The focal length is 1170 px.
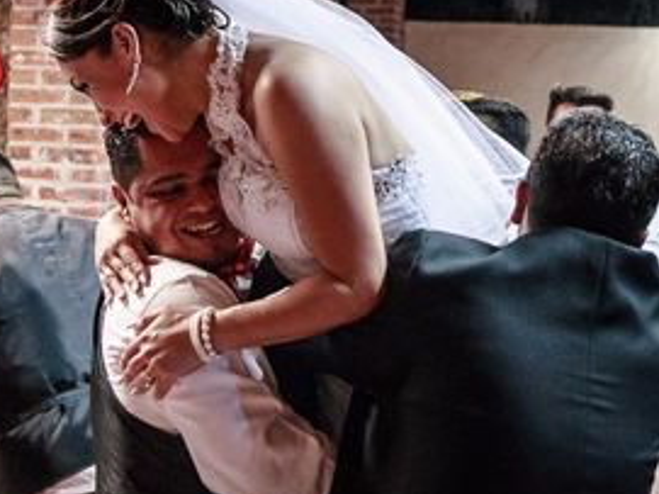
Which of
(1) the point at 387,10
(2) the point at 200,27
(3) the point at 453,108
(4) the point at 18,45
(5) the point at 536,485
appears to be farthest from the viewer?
(1) the point at 387,10

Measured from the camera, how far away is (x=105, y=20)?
179 cm

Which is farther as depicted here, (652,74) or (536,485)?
(652,74)

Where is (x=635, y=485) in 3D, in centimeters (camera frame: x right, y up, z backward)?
(41, -31, -156)

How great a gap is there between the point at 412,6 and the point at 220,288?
938cm

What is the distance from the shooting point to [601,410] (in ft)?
4.99

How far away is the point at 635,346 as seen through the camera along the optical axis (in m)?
1.54

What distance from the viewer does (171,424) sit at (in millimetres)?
1654

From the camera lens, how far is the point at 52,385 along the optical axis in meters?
2.43

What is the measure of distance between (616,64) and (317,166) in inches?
366

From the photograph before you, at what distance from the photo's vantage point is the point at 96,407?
1.87 meters

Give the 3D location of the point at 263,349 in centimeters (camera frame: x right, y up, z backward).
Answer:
(-10, -16, -181)

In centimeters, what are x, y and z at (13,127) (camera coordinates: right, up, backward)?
(-144, 55, -534)

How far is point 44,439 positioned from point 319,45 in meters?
0.98

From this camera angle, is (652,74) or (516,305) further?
(652,74)

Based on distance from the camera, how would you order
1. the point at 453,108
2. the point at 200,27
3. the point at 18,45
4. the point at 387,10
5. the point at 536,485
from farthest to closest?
the point at 387,10 → the point at 18,45 → the point at 453,108 → the point at 200,27 → the point at 536,485

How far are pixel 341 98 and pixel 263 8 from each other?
410mm

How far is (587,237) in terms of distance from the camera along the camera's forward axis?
5.06 ft

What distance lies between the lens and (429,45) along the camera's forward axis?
10.8m

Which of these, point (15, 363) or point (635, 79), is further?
point (635, 79)

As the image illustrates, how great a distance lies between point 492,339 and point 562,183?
0.26m

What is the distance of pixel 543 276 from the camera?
1.51 metres

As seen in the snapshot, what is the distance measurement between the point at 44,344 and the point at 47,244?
0.24 meters
